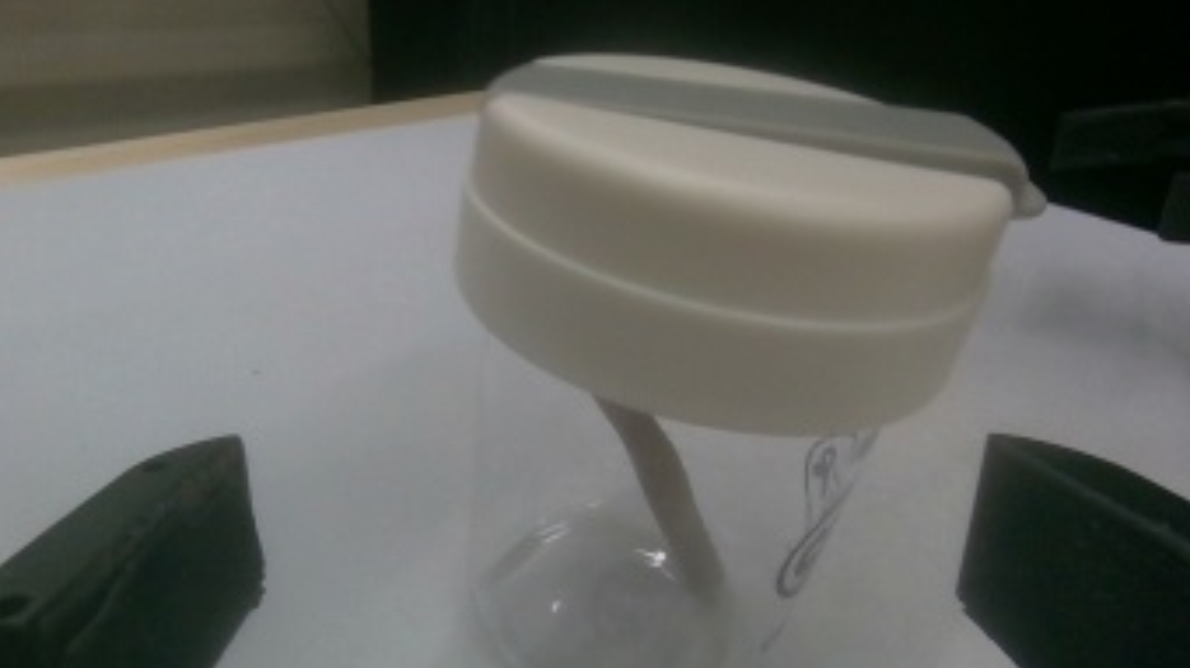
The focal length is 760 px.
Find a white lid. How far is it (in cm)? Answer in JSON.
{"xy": [729, 274], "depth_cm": 9.0}
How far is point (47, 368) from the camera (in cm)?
23.9
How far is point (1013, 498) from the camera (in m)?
0.079
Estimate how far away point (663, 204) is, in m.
0.089
